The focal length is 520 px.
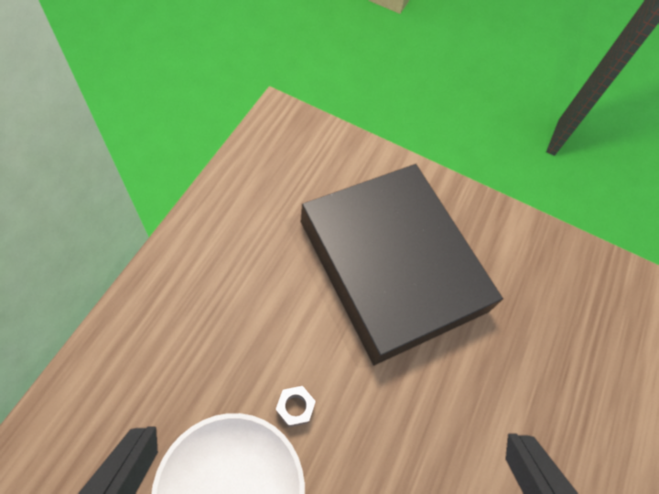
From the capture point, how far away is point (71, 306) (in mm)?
1034

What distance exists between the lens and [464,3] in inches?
76.62

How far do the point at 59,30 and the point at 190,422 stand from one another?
1739 mm

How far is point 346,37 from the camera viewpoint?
5.919ft

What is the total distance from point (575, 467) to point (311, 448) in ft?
0.672

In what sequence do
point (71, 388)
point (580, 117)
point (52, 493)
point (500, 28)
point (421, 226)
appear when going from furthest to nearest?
point (500, 28) > point (580, 117) > point (421, 226) > point (71, 388) > point (52, 493)

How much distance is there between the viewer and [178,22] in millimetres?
1764

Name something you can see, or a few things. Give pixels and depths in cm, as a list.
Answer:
- bowl (230, 459): 37.8 cm
- nut (292, 394): 39.4 cm
- box (397, 262): 43.1 cm

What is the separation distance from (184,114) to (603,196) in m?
1.311

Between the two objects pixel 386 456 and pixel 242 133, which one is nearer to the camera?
pixel 386 456

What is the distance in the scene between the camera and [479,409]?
0.415 metres

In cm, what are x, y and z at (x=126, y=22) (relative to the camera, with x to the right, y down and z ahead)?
(-68.2, -75.6, 174.2)

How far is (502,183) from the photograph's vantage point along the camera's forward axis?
62.15 inches

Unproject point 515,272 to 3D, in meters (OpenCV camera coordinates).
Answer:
(0.171, 0.023, 0.475)

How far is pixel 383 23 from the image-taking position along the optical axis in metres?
1.855

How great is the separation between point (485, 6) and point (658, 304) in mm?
1781

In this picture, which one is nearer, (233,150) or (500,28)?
(233,150)

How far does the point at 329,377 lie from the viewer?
41.5 centimetres
